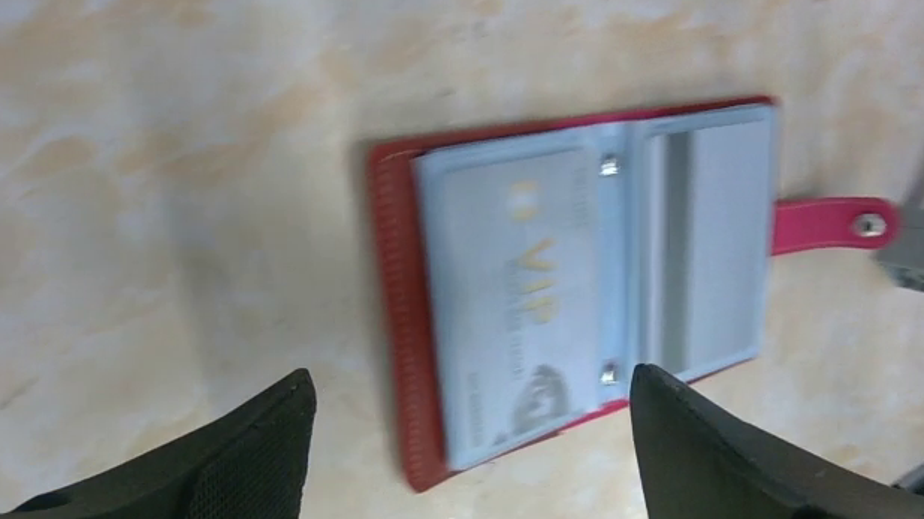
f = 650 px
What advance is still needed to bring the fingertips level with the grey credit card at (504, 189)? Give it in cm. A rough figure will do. 6 cm
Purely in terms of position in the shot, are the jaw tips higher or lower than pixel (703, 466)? higher
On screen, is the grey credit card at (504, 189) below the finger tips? no
